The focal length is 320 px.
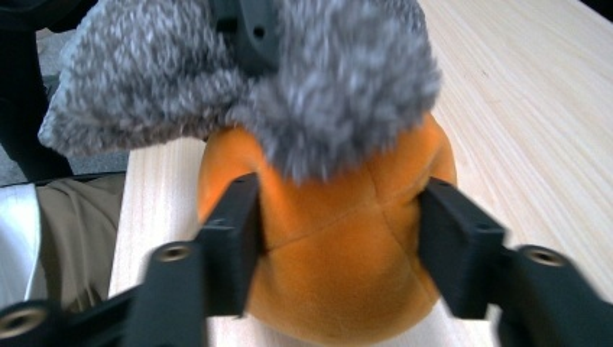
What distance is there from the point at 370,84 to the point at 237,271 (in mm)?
56

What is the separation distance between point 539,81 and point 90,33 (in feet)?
1.313

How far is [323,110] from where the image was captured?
0.254ft

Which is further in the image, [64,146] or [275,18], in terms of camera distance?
[64,146]

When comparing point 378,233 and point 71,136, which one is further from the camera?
point 71,136

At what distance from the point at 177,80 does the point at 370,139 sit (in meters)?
0.065

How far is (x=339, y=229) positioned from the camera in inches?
3.27

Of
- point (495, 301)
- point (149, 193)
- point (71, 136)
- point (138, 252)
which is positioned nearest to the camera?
point (495, 301)

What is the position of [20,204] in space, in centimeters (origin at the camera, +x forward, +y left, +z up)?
(26.8, 24.5, -2.7)

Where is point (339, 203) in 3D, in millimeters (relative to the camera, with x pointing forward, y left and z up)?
(82, -9, -8)

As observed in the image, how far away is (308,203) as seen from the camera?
0.269ft

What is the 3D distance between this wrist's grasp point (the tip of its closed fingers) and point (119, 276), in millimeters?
142

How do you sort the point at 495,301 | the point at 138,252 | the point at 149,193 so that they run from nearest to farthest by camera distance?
the point at 495,301 < the point at 138,252 < the point at 149,193

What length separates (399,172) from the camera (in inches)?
3.34

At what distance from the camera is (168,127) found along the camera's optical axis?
0.351ft

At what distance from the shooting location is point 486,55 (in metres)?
0.356

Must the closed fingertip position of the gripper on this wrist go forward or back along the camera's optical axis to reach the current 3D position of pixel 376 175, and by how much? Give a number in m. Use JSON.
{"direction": "back", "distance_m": 0.029}

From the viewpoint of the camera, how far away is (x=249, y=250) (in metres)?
0.075

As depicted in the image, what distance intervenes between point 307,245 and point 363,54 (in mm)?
52

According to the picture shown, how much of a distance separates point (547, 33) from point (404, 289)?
1.541ft

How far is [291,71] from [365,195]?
0.122 ft

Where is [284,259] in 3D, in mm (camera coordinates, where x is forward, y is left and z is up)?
(85, 6, -23)

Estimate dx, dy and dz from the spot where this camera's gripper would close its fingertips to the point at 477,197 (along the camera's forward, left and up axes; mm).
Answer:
(122, -120, -11)

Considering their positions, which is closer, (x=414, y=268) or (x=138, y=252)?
(x=414, y=268)

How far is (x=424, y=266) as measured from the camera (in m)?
0.086

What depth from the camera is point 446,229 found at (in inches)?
2.97

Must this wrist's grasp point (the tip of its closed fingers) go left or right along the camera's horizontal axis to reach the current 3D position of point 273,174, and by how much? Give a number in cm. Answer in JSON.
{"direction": "left", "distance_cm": 1.7}
